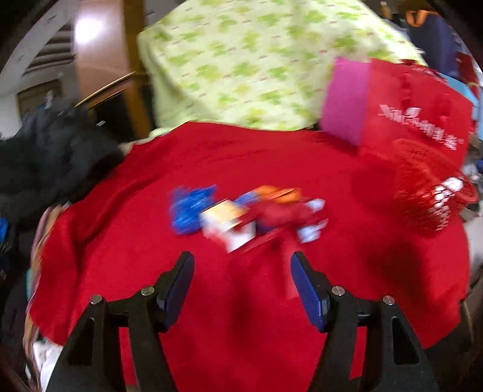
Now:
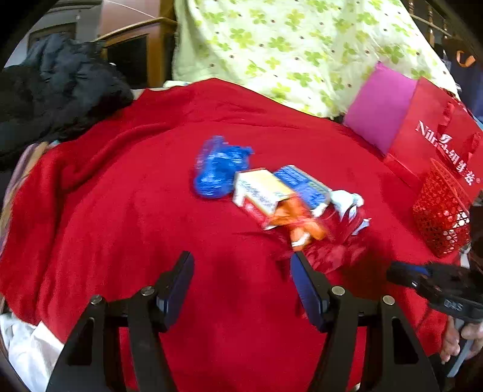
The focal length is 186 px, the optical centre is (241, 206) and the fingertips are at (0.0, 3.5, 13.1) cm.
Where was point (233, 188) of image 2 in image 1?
[203, 223]
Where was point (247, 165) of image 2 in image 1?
[209, 202]
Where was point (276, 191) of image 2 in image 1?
[232, 219]
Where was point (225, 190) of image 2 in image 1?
[196, 226]
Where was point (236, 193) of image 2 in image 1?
[204, 227]
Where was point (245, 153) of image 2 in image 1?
[206, 193]
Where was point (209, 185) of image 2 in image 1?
[182, 225]
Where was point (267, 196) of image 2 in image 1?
[221, 225]
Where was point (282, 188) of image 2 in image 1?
[236, 214]
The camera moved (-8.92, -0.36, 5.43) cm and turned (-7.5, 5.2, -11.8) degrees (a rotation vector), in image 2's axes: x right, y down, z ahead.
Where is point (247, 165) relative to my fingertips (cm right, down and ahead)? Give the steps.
In image 1: (209, 202)
Lens distortion: small
Corrected for the turn = (209, 202) rotated by (7.5, -5.2, 11.8) degrees = (195, 169)
Parallax in x = 195 - 247 = -52 px
Pixels from centre = 195 - 241 = -46 px
Depth = (focal length * move right - pixels from centre * move ahead) / parallax = (186 * (-8.92) - (-46) * 5.43) / (-52) = (-1659.12 - (-249.78)) / (-52) = -1409.34 / (-52) = 27.1 cm
Right of the camera ~ 0.9 cm
Down from the camera ~ -6.2 cm
Offset = (right, down, depth) - fingertips = (0.9, -6.2, 27.1) - (0.0, 3.5, 13.1) = (0.9, -9.7, 14.0) cm
Would the fingertips close on that exact spot? no
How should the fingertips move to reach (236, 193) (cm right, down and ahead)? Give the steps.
In image 1: (204, 227)
Lens distortion: small
Corrected for the turn = (204, 227) rotated by (7.5, -5.2, 11.8) degrees = (185, 193)
Parallax in x = 185 - 236 = -51 px
Pixels from centre = 185 - 241 = -56 px
Depth = (focal length * move right - pixels from centre * move ahead) / parallax = (186 * (-8.92) - (-56) * 5.43) / (-51) = (-1659.12 - (-304.08)) / (-51) = -1355.04 / (-51) = 26.6 cm
Right of the camera = (x - centre x) * depth / focal length = (236 - 241) * 26.6 / 186 = -0.7 cm
Down from the camera = (y - centre y) * depth / focal length = (193 - 206) * 26.6 / 186 = -1.9 cm
Offset = (right, down, depth) - fingertips = (-0.7, -1.9, 26.6) - (0.0, 3.5, 13.1) = (-0.7, -5.4, 13.5) cm
Would the fingertips close on that exact spot? no
